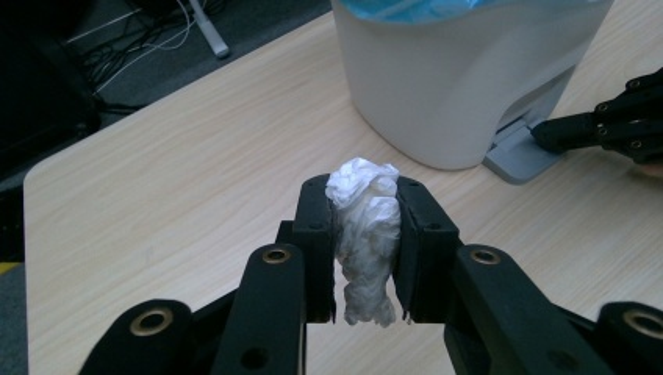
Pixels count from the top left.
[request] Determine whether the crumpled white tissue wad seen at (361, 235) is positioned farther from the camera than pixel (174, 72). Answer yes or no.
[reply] no
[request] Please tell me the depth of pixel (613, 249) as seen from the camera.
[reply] 23.7 cm
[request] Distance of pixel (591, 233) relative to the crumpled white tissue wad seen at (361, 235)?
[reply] 24.2 cm
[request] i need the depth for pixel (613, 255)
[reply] 23.4 cm
